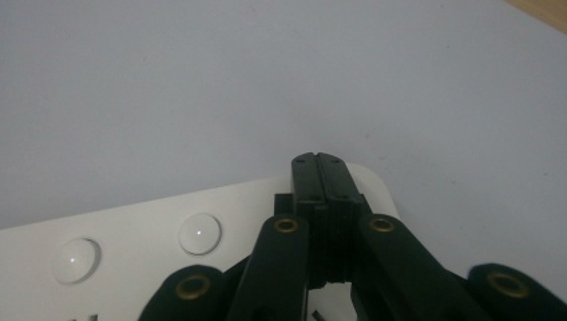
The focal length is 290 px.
- the button at pixel (199,230) breadth (millimetres): 14
- the white power strip z distance from camera (millimetres): 96
- the button at pixel (199,230) observed depth (millimetres): 101
